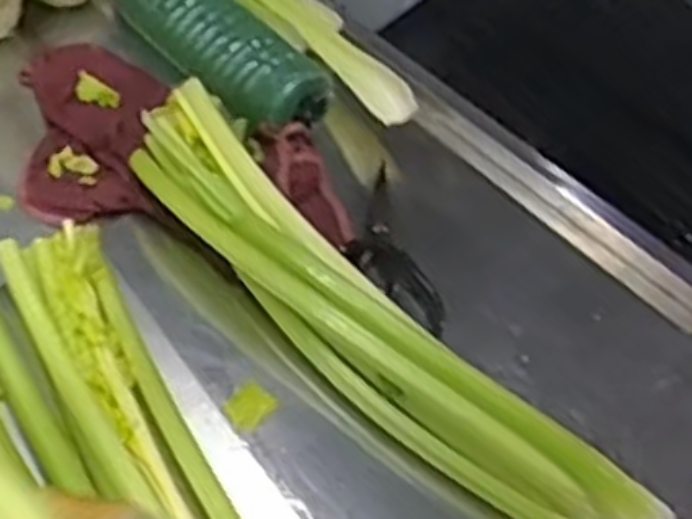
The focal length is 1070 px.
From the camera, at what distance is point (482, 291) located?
0.787m

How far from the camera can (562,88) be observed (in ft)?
3.606

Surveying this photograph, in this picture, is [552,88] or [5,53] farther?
[552,88]

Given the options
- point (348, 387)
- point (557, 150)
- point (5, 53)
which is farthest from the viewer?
point (557, 150)

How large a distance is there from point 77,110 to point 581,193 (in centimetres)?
38.9

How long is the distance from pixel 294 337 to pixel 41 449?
0.186 meters

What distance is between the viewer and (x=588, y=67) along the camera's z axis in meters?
1.119

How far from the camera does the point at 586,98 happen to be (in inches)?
43.08

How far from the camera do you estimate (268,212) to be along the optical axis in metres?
0.729

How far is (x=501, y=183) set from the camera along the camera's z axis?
877 mm

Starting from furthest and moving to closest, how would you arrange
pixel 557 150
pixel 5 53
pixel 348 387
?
1. pixel 557 150
2. pixel 5 53
3. pixel 348 387

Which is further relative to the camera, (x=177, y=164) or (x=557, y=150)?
(x=557, y=150)

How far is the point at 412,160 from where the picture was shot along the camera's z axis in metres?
0.871

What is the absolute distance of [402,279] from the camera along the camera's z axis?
2.586ft

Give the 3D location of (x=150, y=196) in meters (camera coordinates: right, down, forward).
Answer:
(-0.144, -0.046, 0.777)

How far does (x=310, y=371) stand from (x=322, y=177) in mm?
162

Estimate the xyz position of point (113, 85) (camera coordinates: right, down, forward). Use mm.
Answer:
(-187, -140, 847)

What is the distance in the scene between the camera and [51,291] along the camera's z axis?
69.3 cm

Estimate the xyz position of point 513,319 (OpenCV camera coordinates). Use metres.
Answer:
(0.117, 0.042, 0.781)

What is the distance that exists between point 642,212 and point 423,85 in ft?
0.910

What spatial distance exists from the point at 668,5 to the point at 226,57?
527 millimetres

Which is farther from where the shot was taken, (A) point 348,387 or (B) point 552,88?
(B) point 552,88

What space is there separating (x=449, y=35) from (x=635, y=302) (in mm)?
399
